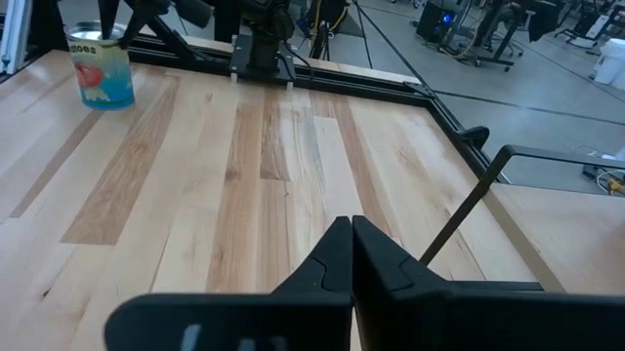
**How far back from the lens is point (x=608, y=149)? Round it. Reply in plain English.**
Roughly 297 cm from the viewpoint.

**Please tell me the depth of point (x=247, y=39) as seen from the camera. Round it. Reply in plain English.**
Approximately 71 cm.

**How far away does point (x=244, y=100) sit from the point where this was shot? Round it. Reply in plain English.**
56 cm, roughly.

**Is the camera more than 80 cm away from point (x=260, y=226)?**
No.

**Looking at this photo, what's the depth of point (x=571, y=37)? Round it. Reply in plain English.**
Looks like 457 cm.

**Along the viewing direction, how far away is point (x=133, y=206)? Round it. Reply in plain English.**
Estimated at 34 cm.

